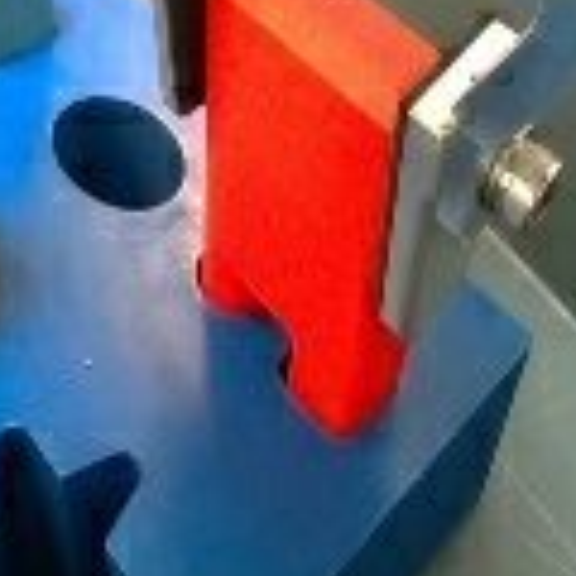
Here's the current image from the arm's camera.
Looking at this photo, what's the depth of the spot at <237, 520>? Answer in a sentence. It's roughly 148 millimetres from the lens.
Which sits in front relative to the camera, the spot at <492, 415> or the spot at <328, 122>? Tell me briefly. Should be the spot at <328, 122>.
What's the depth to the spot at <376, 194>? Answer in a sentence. That's 124 millimetres.
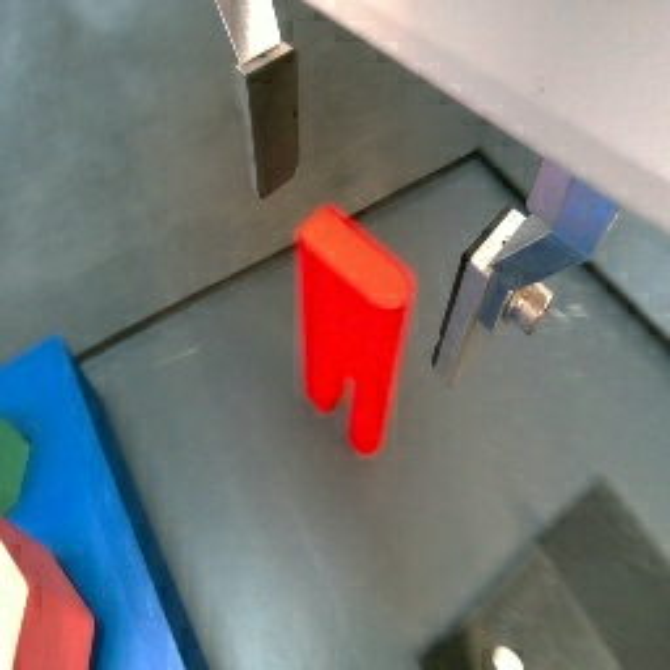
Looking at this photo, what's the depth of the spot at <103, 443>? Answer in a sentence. It's roughly 195 millimetres from the lens.
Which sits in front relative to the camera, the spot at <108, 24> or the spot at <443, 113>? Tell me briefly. Should be the spot at <108, 24>.
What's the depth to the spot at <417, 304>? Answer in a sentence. That's 288 millimetres.
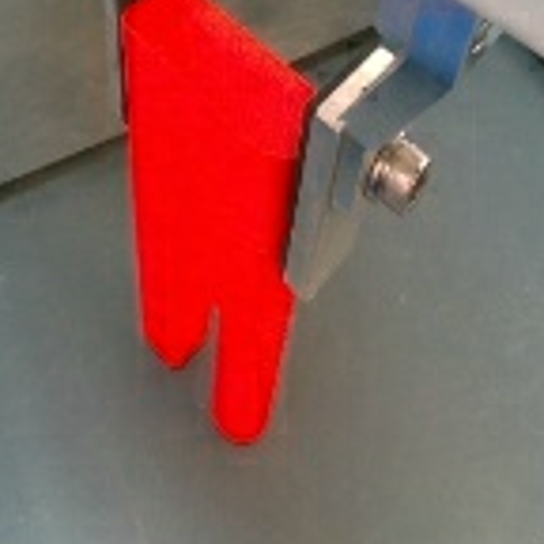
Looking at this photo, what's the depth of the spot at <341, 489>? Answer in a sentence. It's roughly 198 millimetres from the lens.
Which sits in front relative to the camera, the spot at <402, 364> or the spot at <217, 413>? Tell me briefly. Should be the spot at <217, 413>.
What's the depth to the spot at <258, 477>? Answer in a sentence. That's 195 millimetres.
